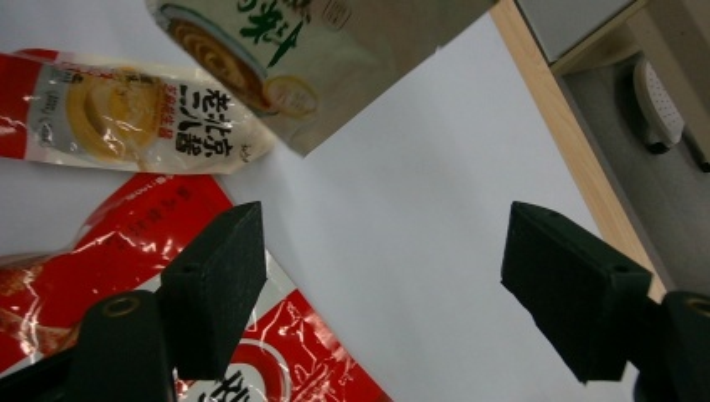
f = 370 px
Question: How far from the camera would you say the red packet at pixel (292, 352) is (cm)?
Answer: Close to 23.2 cm.

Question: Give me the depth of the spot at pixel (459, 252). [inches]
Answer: Looks like 12.1 in.

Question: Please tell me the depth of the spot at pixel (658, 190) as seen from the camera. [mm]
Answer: The depth is 1478 mm.

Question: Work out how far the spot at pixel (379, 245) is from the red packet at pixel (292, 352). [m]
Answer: That's roughly 0.099 m.

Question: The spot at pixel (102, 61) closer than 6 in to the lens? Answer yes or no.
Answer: no

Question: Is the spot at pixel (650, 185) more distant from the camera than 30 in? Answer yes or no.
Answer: yes

